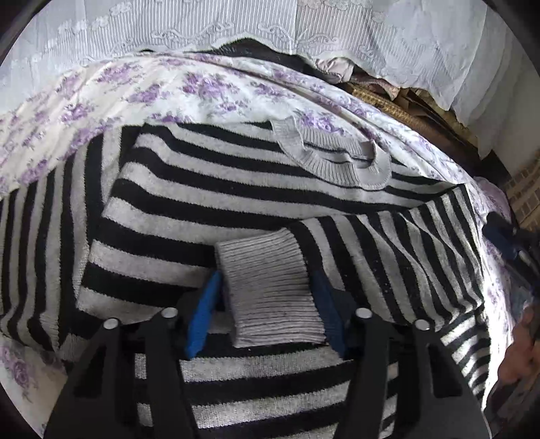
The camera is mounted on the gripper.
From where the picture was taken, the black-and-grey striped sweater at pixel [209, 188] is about 14 centimetres away.
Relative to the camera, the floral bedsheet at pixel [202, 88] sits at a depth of 21 centimetres.
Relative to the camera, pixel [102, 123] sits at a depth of 14 centimetres.
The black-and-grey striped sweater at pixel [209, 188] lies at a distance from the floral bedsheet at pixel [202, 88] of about 16 centimetres.
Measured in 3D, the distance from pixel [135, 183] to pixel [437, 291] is 26 centimetres.
